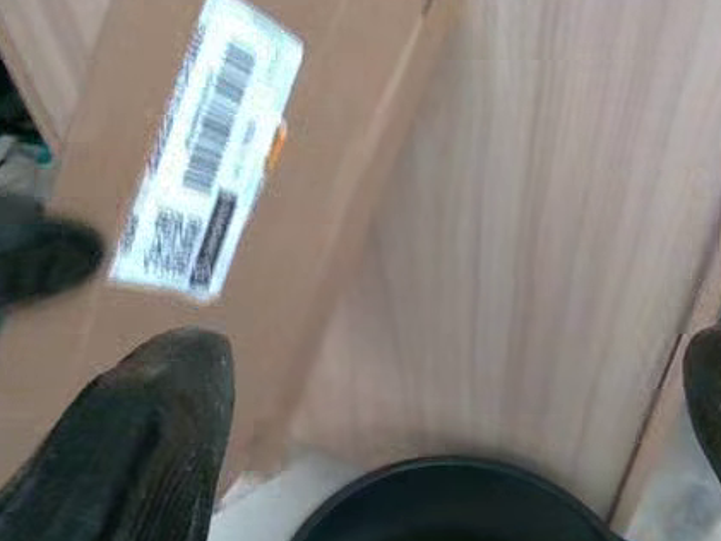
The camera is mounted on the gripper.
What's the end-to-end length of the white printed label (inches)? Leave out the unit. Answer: 4.0
